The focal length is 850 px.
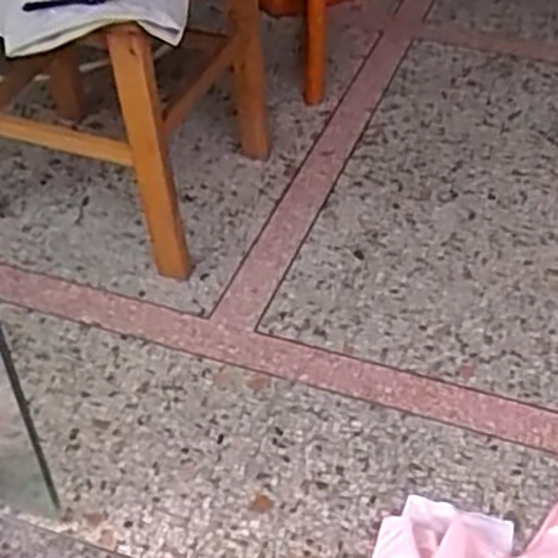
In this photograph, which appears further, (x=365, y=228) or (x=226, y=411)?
(x=365, y=228)

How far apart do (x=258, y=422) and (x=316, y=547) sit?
0.18 metres

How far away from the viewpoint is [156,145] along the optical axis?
3.511ft

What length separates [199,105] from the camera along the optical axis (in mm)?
1494

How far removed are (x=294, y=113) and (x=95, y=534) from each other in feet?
2.70

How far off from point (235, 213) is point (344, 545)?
57.8 centimetres

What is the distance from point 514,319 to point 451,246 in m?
0.16

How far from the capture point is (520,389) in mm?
1077

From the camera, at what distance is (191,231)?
1297 millimetres

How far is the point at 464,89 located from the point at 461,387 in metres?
0.66

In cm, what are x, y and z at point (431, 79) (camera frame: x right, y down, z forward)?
(27.9, -36.3, 155.0)

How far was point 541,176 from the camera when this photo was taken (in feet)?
4.49

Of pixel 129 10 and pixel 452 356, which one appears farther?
pixel 452 356

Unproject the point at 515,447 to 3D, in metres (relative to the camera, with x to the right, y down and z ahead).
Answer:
(0.288, 0.204, 1.016)

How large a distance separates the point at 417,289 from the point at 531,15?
2.643ft

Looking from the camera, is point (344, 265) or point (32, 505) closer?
point (32, 505)

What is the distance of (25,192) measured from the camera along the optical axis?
1370mm

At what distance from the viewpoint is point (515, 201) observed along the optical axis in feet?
4.37

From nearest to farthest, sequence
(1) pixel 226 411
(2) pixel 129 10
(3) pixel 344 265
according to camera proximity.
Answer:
(2) pixel 129 10 → (1) pixel 226 411 → (3) pixel 344 265

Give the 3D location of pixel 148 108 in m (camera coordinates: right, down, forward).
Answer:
(-0.157, -0.206, 1.045)

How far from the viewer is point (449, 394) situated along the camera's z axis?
1078 millimetres

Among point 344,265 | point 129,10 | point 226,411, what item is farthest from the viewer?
point 344,265

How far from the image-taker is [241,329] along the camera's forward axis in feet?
3.76
